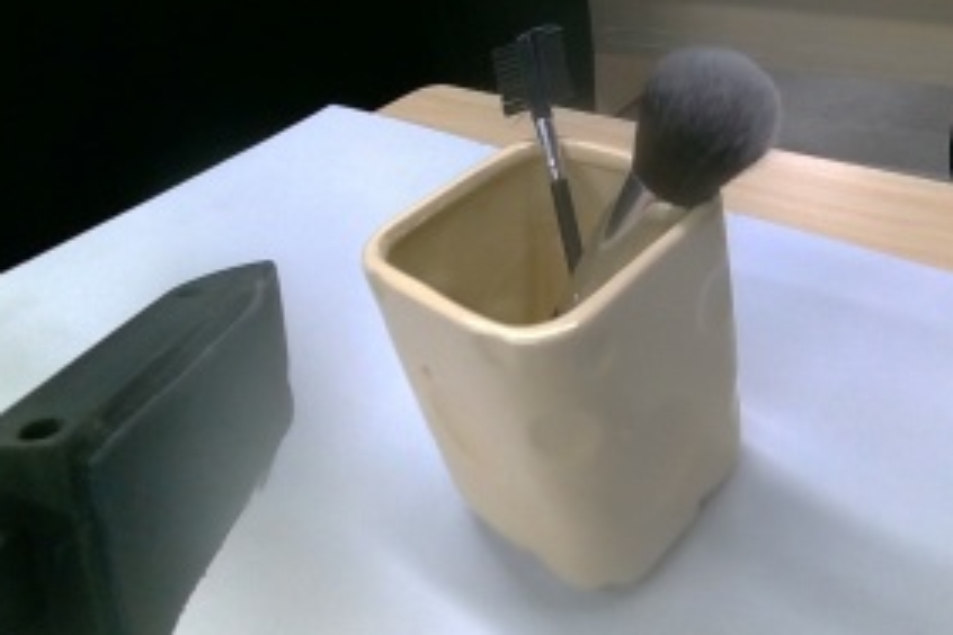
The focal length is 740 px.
> narrower than 7 centimetres, the cup?
(1) No (2) Yes
1
> Distance between the comb brush @ (x=532, y=72) and the powder brush @ (x=707, y=126) please
(1) 12.6 centimetres (2) 7.8 centimetres
2
> closer to camera: the cup or the comb brush @ (x=532, y=72)?
(1) the comb brush (2) the cup
2
> How far is the powder brush @ (x=707, y=126) from where the picture was taken?
(1) 17.2 centimetres (2) 25.1 centimetres
1
